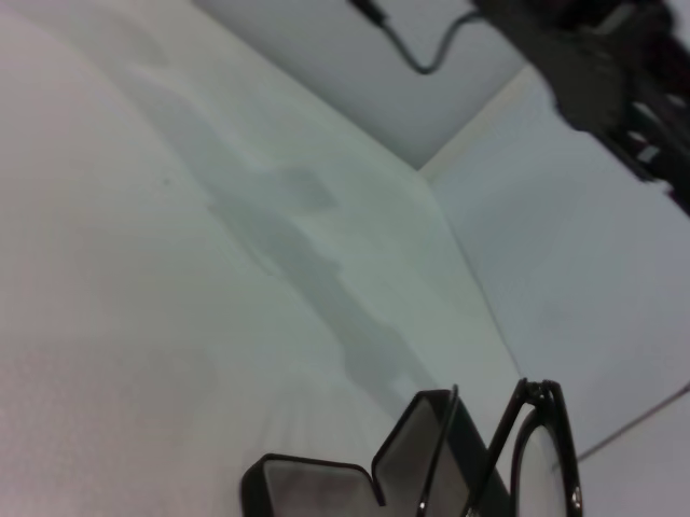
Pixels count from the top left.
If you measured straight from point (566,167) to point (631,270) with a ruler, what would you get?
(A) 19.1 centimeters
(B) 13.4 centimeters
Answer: (B) 13.4 centimeters
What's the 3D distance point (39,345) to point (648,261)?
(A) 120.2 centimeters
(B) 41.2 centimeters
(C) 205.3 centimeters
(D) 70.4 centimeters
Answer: (B) 41.2 centimeters
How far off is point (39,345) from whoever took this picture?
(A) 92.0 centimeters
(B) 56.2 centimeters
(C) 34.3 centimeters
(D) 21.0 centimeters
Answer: (D) 21.0 centimeters
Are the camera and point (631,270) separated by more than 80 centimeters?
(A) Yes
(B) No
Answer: (B) No
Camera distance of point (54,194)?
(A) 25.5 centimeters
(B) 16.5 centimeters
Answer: (A) 25.5 centimeters
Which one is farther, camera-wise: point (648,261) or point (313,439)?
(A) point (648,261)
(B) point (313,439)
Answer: (A) point (648,261)
